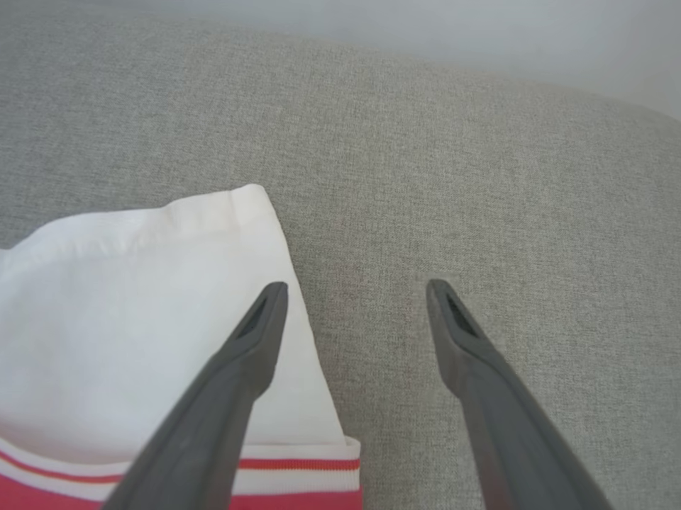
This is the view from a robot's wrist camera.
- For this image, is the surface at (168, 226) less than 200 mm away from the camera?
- yes
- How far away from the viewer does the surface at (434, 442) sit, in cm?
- 14.5 cm
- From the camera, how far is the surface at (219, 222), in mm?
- 168 mm
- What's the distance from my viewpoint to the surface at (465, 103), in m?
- 0.226 m
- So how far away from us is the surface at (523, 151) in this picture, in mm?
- 215 mm
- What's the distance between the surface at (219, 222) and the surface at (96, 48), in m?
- 0.139 m
